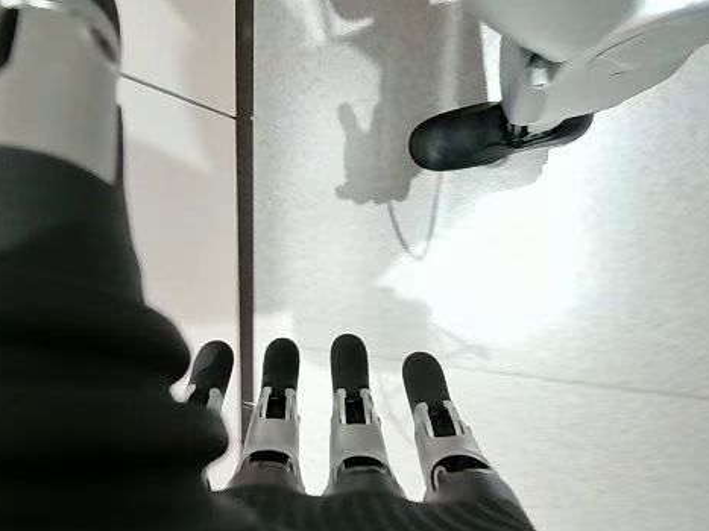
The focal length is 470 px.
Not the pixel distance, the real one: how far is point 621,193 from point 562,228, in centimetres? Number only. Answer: 6.4
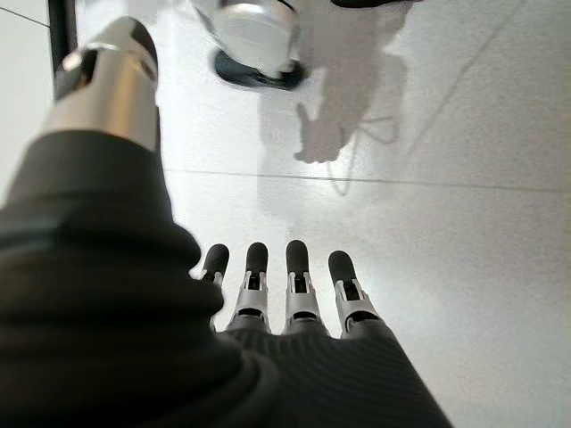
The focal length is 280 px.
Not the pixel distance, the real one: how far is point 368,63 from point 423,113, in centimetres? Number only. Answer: 15.4
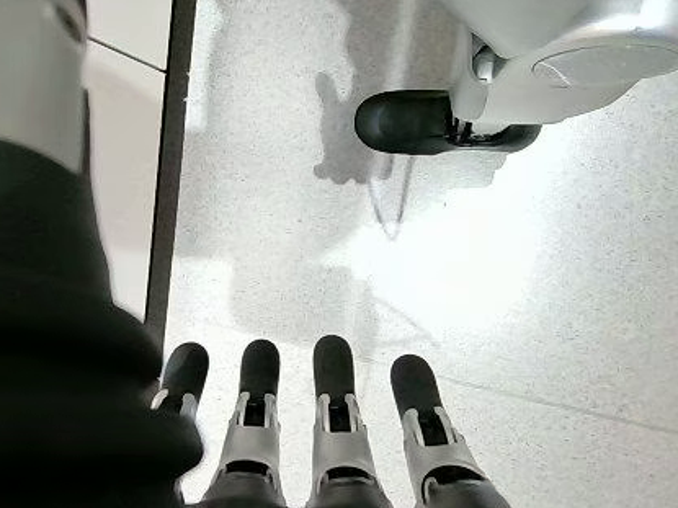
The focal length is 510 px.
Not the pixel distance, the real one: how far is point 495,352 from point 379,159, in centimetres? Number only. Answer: 24.9
